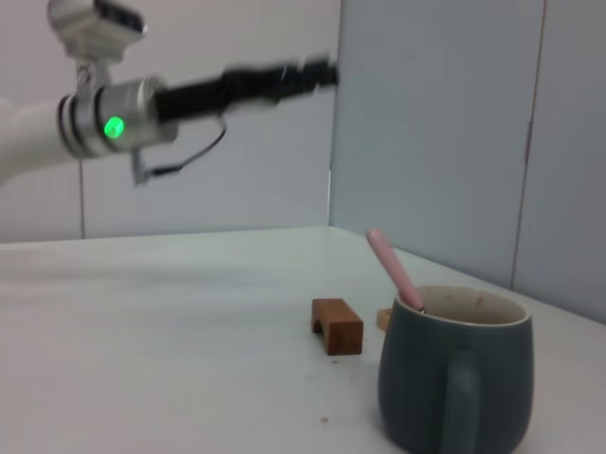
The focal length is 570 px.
Camera-to-spot at <260, 311> range?
57 centimeters.

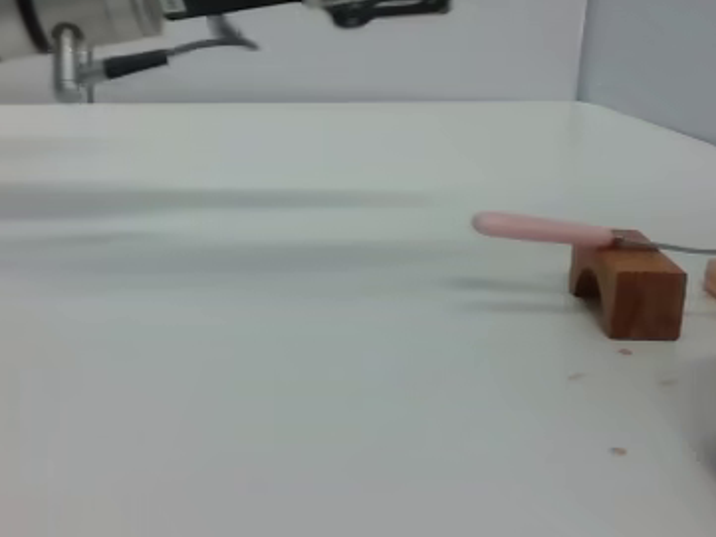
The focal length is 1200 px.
Camera-to-spot at <399, 316> range?
50 centimeters.

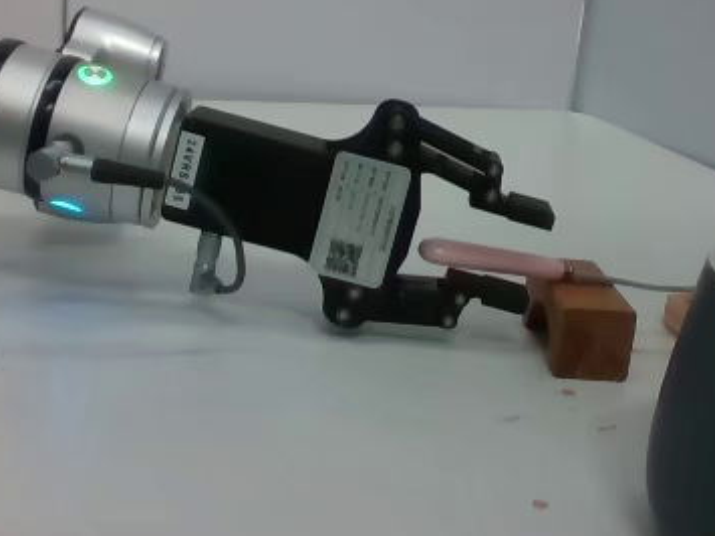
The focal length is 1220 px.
Camera-to-spot at <548, 93> range?
99 centimeters.

